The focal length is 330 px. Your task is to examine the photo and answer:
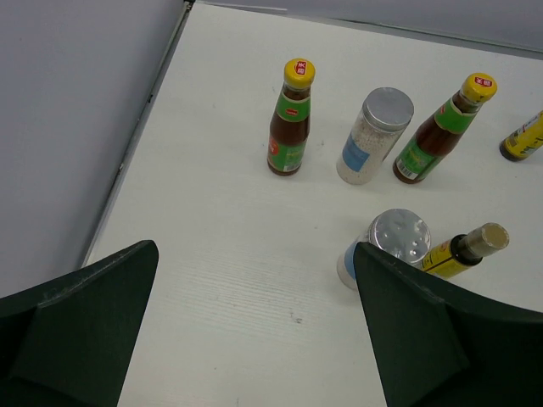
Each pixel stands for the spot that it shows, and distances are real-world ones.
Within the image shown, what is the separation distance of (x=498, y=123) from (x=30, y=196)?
0.704 meters

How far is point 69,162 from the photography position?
0.439 metres

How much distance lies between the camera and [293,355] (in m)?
0.401

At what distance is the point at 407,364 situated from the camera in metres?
0.093

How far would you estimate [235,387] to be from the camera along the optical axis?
0.385 m

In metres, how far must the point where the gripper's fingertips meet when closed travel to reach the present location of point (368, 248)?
0.049

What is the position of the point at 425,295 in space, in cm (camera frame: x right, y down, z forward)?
(4.0, 2.2, 8.4)

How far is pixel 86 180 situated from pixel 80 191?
0.064ft

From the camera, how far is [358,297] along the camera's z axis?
1.417ft

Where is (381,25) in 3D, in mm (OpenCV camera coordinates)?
(231, -373, 664)

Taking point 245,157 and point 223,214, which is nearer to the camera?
point 223,214

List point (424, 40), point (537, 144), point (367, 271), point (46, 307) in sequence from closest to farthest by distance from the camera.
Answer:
point (46, 307) → point (367, 271) → point (537, 144) → point (424, 40)

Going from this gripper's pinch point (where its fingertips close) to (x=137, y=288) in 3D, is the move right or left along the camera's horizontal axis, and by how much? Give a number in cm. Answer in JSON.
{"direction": "left", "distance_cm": 4.4}

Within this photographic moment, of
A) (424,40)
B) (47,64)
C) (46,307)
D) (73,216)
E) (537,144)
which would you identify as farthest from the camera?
(424,40)

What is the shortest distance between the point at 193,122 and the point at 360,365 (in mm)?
424

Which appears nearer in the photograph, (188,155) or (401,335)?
(401,335)

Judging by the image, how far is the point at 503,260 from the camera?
0.460 m

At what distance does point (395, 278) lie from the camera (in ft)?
0.333

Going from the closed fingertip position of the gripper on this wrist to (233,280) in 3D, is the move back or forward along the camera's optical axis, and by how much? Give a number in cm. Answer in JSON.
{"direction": "forward", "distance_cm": 28.5}

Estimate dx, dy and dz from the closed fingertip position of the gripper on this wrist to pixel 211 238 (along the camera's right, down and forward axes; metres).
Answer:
(-0.071, 0.023, 0.307)

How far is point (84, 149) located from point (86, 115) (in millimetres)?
47

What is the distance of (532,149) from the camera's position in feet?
1.637

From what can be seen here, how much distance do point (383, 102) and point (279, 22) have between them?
368 mm

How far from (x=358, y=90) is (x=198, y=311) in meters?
0.444

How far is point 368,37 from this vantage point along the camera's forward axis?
62.8 centimetres

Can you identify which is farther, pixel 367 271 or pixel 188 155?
pixel 188 155

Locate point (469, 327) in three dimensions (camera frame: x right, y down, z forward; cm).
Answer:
(4.0, 2.3, 6.4)
